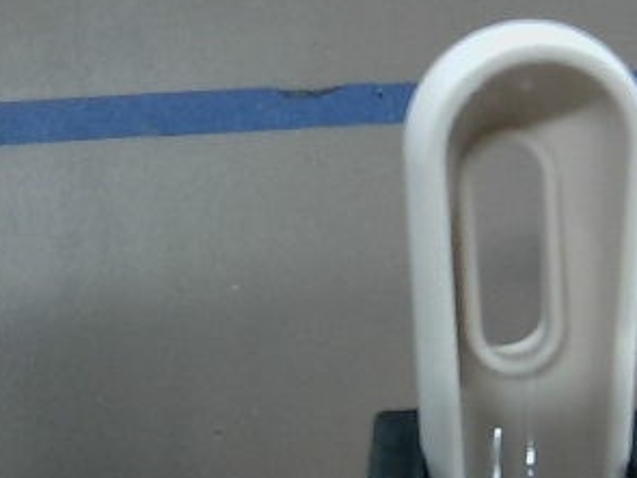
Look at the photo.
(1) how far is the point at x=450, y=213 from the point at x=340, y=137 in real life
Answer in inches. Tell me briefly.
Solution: The real-world distance between the point at x=340, y=137 and the point at x=450, y=213 is approximately 4.3 inches.
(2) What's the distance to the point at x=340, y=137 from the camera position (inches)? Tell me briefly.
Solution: The depth of the point at x=340, y=137 is 9.5 inches.
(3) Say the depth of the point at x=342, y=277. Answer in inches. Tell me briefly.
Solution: The point at x=342, y=277 appears at a camera distance of 9.4 inches.
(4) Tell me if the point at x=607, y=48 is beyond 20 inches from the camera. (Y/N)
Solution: N
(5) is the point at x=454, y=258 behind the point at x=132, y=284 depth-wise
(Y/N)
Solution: N
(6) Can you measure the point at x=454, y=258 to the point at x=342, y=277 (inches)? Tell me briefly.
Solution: Going straight from the point at x=454, y=258 to the point at x=342, y=277 covers 3.8 inches.
